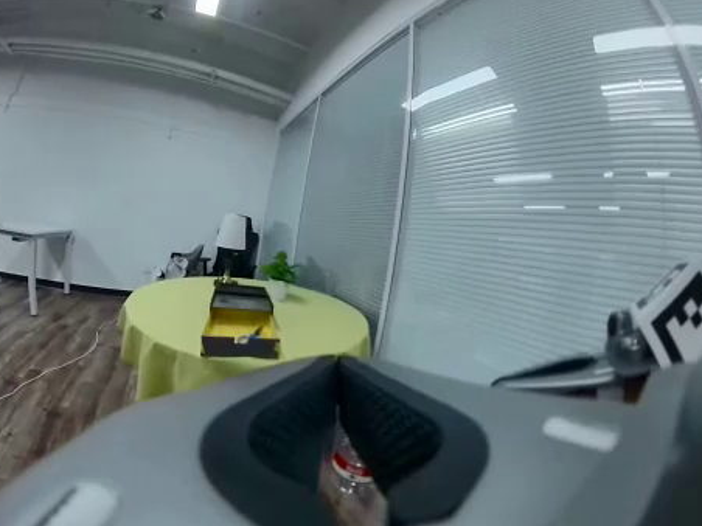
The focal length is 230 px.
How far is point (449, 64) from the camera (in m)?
0.857
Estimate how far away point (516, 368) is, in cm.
54.6
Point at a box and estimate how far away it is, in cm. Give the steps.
Position in the image: (239, 328)
Endpoints: (208, 321), (274, 321)
Size in the image = 274 − 208 = 66 px
Real size ≈ 21.3 cm
Depth = focal length × real size ÷ size in the image = 230 × 21.3 ÷ 66 = 74.2 cm
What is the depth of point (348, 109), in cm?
157.2
